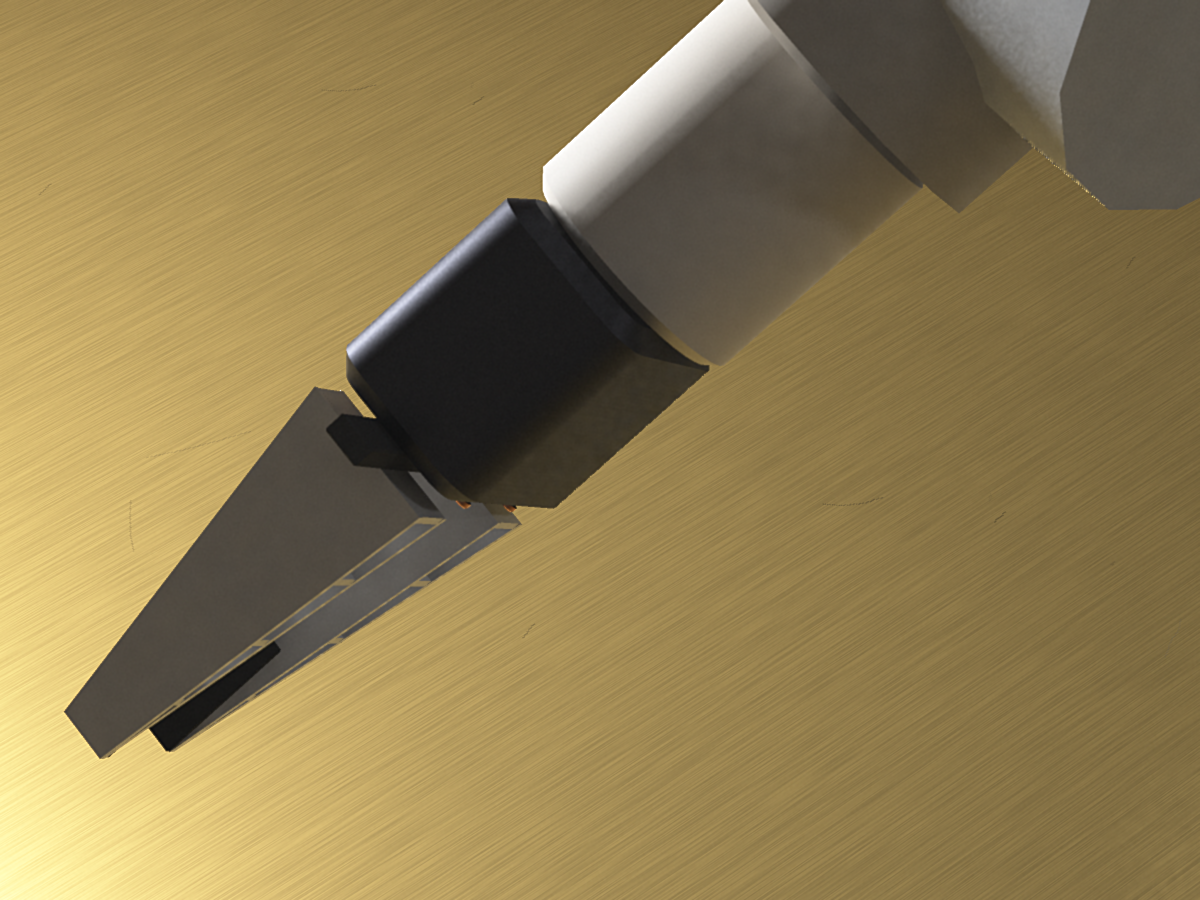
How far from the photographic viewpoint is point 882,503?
1.392 m

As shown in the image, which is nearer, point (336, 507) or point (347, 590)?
point (336, 507)

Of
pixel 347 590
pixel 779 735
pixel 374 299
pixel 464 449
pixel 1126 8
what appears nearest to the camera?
pixel 1126 8

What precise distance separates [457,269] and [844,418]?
2.068 ft

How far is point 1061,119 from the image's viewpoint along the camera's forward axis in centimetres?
76.1

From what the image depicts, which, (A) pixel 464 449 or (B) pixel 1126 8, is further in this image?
(A) pixel 464 449

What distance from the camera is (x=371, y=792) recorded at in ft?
4.227

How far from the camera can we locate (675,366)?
2.740 ft

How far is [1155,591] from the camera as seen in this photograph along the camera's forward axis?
136.2 cm

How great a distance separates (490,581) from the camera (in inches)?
53.59

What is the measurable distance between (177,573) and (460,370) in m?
0.087

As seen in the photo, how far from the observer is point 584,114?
61.16 inches

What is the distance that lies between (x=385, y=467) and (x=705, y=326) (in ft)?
0.259

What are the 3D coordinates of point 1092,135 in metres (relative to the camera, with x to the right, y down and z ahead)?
(0.106, -0.067, 0.772)

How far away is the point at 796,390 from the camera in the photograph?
4.710 feet

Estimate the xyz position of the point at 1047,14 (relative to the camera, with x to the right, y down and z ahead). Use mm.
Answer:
(93, -91, 752)

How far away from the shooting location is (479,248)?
0.807m

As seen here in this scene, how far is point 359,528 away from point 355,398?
2.021ft

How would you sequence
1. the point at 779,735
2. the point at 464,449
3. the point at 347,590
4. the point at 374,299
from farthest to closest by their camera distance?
1. the point at 374,299
2. the point at 779,735
3. the point at 347,590
4. the point at 464,449

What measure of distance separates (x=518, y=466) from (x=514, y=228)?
0.054 metres

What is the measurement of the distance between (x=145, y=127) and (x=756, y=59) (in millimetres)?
781

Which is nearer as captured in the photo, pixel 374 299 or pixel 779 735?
pixel 779 735

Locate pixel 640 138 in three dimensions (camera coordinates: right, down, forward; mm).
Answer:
(9, -70, 808)
